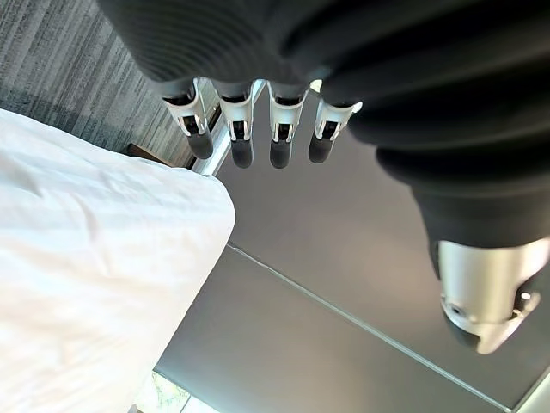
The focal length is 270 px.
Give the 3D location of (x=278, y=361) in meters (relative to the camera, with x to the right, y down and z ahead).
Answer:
(-0.013, 0.625, 1.206)

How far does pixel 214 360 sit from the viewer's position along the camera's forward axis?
4.053 ft

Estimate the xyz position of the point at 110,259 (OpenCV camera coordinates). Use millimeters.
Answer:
(-188, 41, 297)

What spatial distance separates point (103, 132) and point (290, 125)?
2.988ft

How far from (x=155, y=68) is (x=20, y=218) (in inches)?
8.83

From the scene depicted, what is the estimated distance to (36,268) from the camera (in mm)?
221

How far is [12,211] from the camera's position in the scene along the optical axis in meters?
0.213

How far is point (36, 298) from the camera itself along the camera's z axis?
22.2 cm

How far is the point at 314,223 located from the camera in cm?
119.8

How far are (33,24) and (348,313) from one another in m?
1.298

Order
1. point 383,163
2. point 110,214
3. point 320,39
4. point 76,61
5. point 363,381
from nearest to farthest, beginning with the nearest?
point 320,39 → point 383,163 → point 110,214 → point 76,61 → point 363,381

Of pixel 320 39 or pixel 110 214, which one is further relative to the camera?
pixel 110 214

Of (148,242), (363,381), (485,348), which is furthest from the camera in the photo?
(363,381)

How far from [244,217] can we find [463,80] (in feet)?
3.940

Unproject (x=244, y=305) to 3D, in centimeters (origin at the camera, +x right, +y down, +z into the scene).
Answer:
(-16.5, 37.5, 121.6)

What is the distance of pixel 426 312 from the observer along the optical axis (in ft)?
3.782

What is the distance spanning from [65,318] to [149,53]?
0.927 ft

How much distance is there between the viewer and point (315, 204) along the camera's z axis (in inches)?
47.12

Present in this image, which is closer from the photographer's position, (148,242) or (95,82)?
(148,242)

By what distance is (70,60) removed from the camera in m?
0.632

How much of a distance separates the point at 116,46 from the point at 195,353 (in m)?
1.196

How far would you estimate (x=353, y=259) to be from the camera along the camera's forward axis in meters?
1.181
